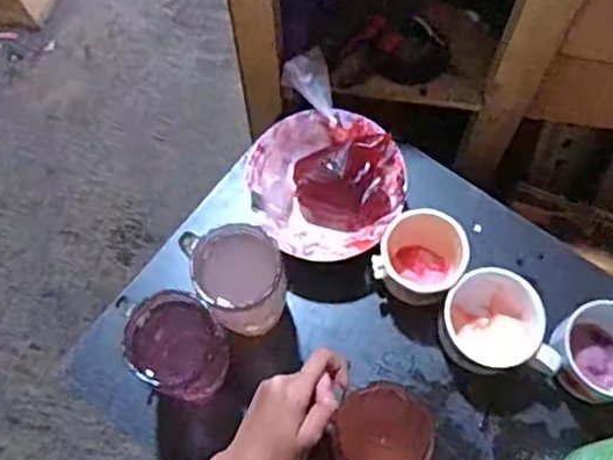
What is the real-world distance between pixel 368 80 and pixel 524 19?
8.29 inches

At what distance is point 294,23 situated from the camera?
2.453ft

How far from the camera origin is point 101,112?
1.577 metres

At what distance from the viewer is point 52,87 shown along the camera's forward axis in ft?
5.220

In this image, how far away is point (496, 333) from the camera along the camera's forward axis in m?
0.645

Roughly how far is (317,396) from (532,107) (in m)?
0.437

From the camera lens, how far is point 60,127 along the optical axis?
1571 millimetres

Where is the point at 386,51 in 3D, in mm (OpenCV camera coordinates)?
(93, -206, 787)

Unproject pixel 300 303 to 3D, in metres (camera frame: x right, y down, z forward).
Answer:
(-0.005, 0.070, 0.679)

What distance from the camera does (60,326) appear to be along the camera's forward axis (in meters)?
1.391

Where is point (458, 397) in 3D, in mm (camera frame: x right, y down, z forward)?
(141, 154, 653)

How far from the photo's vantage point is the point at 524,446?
63.1cm

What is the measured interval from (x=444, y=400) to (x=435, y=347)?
0.159 feet

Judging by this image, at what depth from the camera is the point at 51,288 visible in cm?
140.0

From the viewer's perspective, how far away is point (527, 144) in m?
0.934
